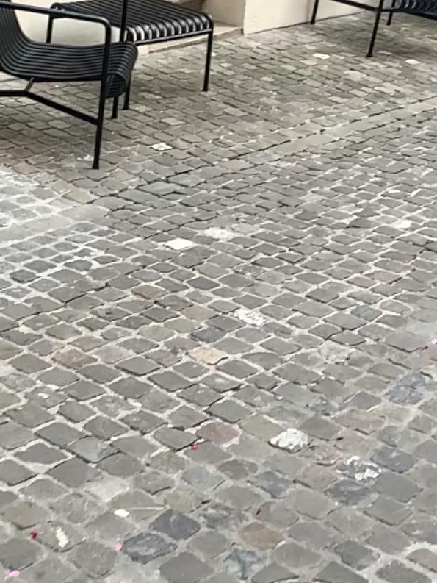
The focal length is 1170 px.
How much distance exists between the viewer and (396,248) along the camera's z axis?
4.21 metres

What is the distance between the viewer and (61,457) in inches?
108

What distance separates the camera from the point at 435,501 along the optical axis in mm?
2668

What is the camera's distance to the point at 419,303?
148 inches

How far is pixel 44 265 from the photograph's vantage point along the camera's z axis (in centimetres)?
385

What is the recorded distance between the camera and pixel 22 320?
11.3ft

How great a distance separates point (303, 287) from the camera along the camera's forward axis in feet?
12.5

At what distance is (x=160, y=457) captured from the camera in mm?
2768
